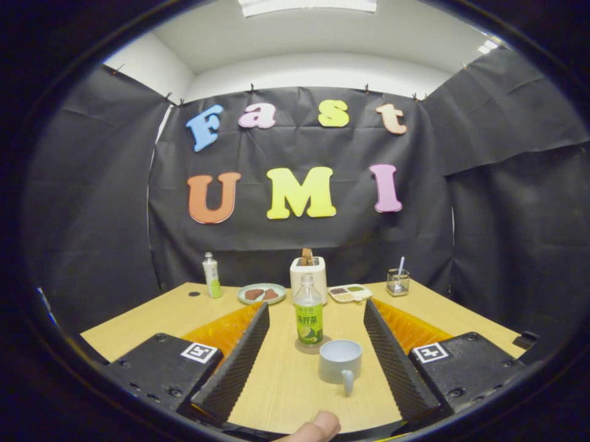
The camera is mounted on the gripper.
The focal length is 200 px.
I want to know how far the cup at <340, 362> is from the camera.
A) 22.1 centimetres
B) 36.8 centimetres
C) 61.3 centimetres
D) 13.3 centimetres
A
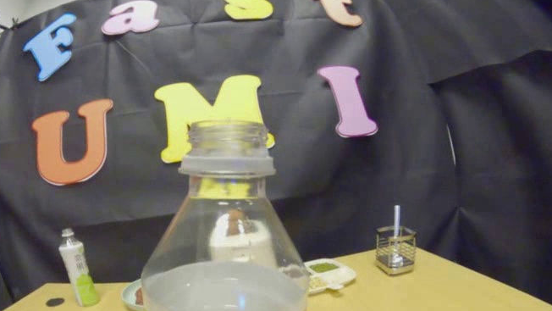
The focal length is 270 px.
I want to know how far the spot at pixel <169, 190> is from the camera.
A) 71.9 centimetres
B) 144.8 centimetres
A
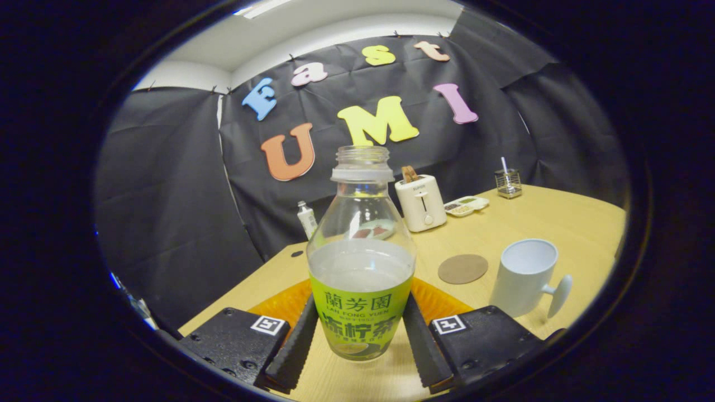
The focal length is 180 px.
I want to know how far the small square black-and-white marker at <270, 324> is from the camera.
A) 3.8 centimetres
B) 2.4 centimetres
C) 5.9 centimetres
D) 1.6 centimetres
C
